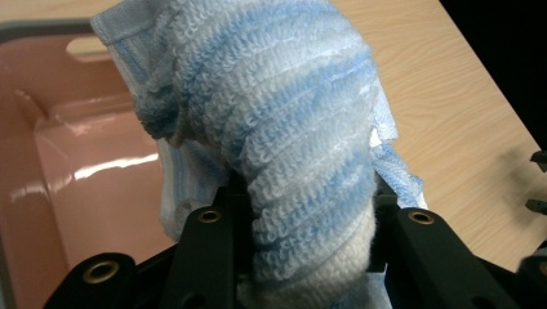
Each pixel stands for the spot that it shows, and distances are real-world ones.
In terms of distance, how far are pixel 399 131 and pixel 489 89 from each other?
27.2 centimetres

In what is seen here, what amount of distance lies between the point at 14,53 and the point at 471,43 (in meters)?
0.736

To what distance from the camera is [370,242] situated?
0.241 ft

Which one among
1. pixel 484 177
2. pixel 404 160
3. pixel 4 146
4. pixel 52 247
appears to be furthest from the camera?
pixel 484 177

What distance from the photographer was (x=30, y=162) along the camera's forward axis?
8.33 inches

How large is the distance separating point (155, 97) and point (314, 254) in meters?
0.068

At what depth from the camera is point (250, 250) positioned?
0.074m

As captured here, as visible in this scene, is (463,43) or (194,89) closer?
(194,89)

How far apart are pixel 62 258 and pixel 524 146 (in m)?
0.675

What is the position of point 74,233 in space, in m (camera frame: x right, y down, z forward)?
(-0.157, 0.062, 0.218)

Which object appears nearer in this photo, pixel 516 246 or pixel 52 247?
pixel 52 247

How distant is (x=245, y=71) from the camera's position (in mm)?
68

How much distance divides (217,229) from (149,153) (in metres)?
0.220

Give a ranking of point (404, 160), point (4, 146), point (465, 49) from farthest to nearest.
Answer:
point (465, 49) > point (404, 160) > point (4, 146)

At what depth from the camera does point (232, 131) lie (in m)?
0.069

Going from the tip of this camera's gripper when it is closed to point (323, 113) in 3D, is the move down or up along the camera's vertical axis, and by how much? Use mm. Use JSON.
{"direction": "up", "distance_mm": 18}

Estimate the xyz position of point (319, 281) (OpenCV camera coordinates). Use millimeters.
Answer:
(11, 29, 65)

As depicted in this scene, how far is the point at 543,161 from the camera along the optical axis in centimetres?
42.6

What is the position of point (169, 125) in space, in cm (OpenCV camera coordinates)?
(-3.5, -1.0, 9.5)

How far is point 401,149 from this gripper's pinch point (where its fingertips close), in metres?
0.314

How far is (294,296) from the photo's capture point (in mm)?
66

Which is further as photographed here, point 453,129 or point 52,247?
point 453,129

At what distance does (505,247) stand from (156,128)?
487 mm

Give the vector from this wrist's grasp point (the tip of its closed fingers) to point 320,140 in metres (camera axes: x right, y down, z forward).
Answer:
(0.002, -0.011, -0.045)

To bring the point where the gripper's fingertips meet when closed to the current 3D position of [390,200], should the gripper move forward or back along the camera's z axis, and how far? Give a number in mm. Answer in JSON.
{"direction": "back", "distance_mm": 35}

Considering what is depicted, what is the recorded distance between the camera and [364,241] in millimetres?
70

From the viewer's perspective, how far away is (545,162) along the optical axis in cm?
42.7
